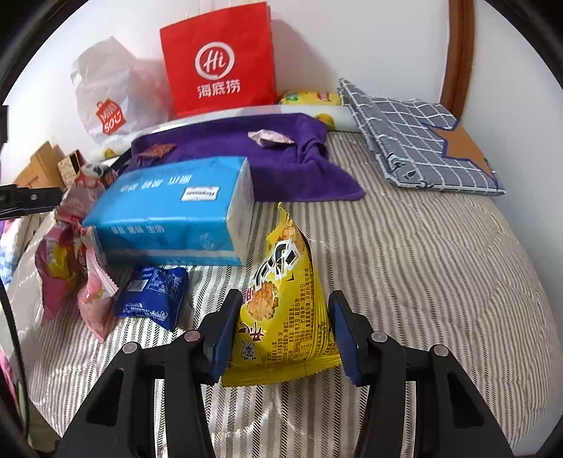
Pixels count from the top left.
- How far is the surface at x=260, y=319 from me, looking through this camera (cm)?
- 8.9 cm.
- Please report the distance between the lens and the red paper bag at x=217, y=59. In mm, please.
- 296 mm.
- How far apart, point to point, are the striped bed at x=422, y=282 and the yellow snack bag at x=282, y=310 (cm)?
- 13.0 cm.
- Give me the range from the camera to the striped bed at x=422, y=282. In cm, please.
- 15.1 cm.
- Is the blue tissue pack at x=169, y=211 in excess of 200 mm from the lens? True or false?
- False.
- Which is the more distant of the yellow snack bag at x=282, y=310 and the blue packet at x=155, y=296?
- The blue packet.
